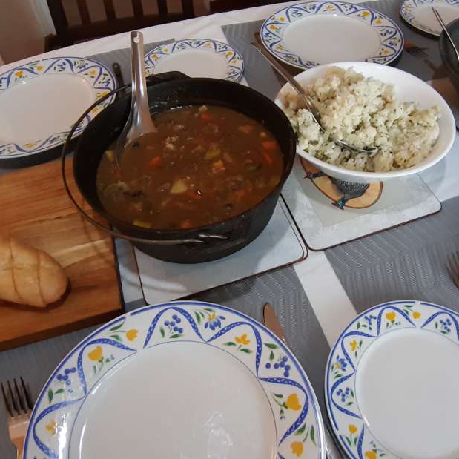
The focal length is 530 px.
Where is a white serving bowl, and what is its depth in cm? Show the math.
Pixel: (404, 95)
Opposite edges: (274, 101), (455, 128)
Size in the image = sqrt((455 - 274)^2 + (128 - 101)^2) = 183 px
Real size ≈ 23.6 cm
Distance from the camera = focal length * real size / size in the image = 530 * 23.6 / 183 = 68.3 cm
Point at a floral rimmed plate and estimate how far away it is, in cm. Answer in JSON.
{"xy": [423, 400], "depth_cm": 49.2}
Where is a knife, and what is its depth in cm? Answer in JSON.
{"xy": [329, 440], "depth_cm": 47.8}
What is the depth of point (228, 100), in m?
0.64
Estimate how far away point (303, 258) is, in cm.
61.2
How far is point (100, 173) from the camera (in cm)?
58.7
